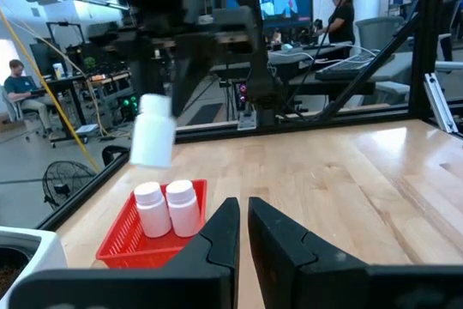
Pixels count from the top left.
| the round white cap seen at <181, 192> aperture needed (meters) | 0.036 |
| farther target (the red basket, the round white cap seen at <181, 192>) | round white cap |
